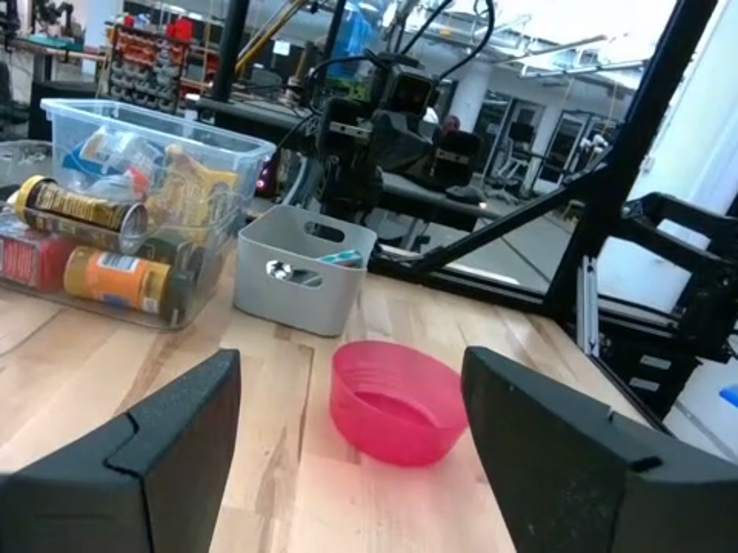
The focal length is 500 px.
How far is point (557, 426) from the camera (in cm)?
7.3
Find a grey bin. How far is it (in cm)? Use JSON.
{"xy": [302, 269], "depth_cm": 52.5}
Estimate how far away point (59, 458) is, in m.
0.062
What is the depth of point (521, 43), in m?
4.055
